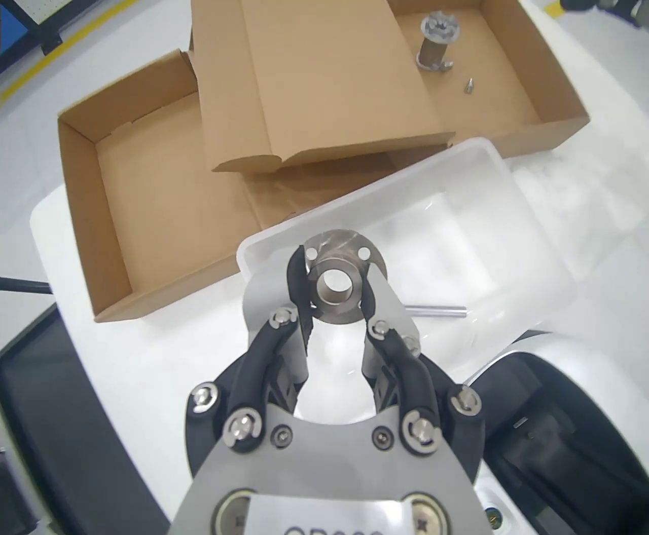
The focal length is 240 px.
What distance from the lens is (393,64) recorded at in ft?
0.978

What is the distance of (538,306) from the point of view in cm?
25.1

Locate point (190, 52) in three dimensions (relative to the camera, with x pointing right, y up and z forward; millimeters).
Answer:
(-188, 307, 323)

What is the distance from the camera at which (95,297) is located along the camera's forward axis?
0.286 metres

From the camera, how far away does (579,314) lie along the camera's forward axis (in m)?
0.323

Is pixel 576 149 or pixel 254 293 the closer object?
pixel 254 293

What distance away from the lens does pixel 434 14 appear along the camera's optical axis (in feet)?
1.050

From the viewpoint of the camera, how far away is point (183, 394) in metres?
0.329

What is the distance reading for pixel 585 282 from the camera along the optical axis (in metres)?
0.320

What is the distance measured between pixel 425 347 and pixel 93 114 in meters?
0.598

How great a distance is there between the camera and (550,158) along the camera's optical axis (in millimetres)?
346

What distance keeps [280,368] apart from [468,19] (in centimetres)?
62.9

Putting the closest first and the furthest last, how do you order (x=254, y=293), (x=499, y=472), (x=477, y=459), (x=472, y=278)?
(x=477, y=459)
(x=254, y=293)
(x=472, y=278)
(x=499, y=472)

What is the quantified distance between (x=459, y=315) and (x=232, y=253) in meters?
0.296

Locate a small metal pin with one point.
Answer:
[468,86]

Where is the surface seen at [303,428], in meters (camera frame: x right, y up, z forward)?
(-0.005, -0.042, 0.063)

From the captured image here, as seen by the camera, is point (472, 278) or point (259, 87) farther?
point (472, 278)

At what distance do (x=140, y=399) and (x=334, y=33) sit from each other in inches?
22.27

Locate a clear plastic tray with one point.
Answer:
(528, 212)
